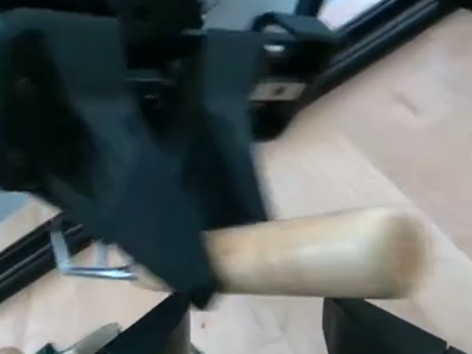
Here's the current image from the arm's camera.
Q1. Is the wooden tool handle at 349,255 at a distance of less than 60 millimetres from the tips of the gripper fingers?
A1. Yes

